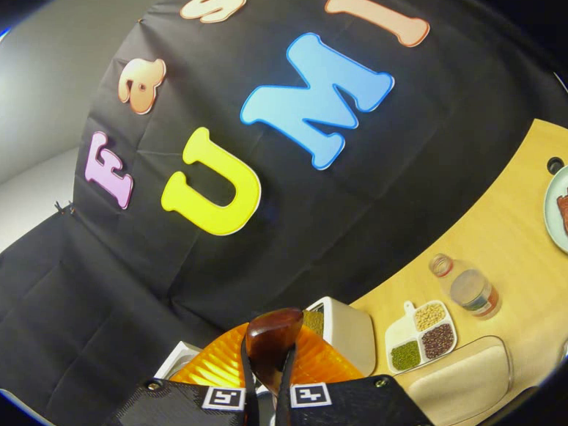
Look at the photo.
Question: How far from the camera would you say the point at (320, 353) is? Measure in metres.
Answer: About 0.096 metres.

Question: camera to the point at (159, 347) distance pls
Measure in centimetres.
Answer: About 87.5 centimetres.

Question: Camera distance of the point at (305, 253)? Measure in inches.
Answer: About 28.2 inches.

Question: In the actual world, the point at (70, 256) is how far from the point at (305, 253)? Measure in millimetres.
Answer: About 1155 millimetres.

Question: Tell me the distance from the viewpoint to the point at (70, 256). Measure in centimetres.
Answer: About 81.7 centimetres.

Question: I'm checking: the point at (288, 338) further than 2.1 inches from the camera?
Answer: Yes.

